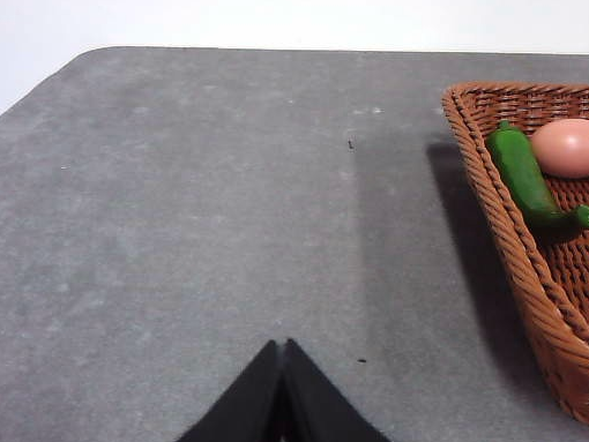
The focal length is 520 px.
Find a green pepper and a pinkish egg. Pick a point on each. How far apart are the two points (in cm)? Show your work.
Green pepper: at (522, 175), depth ≈ 34.5 cm
Pinkish egg: at (574, 147), depth ≈ 36.8 cm
Offset across the image ≈ 5.1 cm
Depth offset = 36.8 − 34.5 = 2.3 cm
Straight-line distance = √(offset across the image² + depth offset²) = √(5.1² + 2.3²) = 5.6 cm
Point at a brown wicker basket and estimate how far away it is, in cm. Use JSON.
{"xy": [551, 298], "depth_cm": 21.4}
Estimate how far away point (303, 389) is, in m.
0.095
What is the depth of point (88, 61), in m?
0.669
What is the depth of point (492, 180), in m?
0.292
